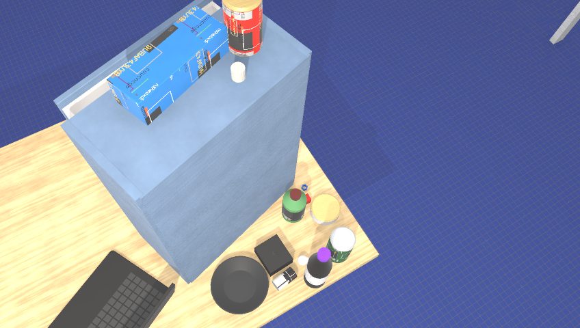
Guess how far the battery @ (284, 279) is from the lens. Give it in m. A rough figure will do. about 1.3m
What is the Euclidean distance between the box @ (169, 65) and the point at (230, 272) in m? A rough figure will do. about 0.7m
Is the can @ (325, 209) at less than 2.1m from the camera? yes
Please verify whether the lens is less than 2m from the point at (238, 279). yes
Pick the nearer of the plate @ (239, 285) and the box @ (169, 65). the box
